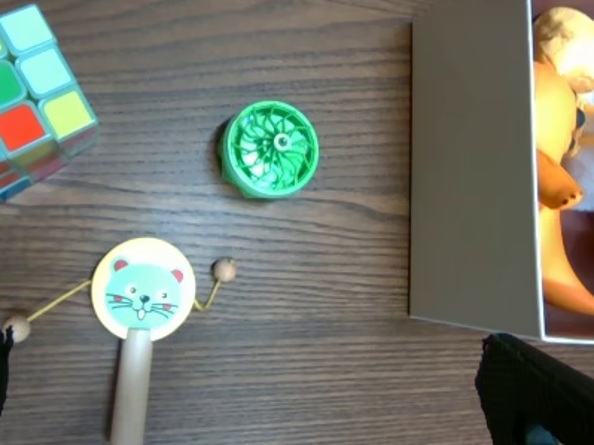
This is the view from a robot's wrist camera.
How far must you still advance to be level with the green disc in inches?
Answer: About 6.5 inches, forward only.
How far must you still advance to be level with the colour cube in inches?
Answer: About 4.3 inches, forward only.
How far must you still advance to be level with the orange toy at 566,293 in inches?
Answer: About 5.0 inches, forward only.
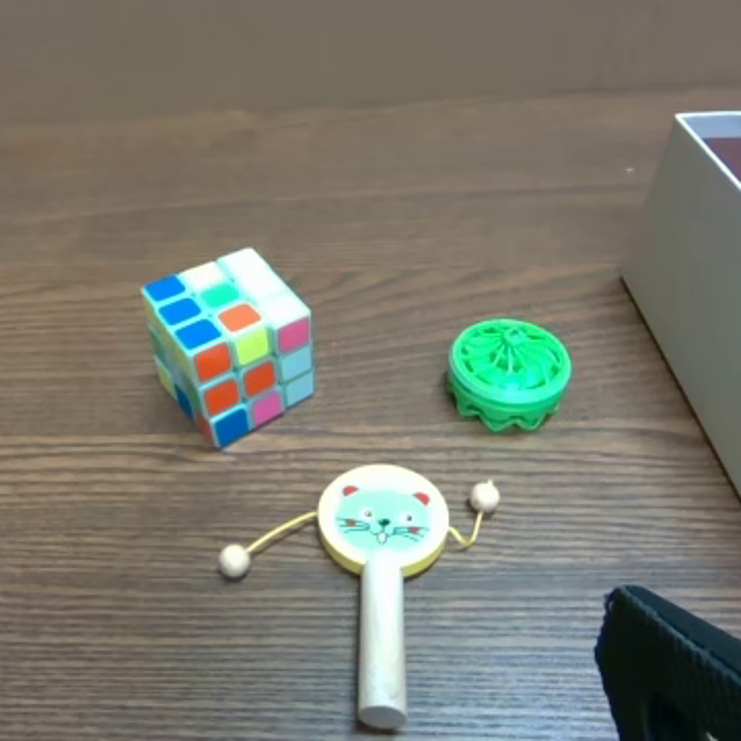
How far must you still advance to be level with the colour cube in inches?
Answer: About 7.4 inches, forward only.
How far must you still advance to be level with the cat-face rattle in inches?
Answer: About 5.5 inches, forward only.
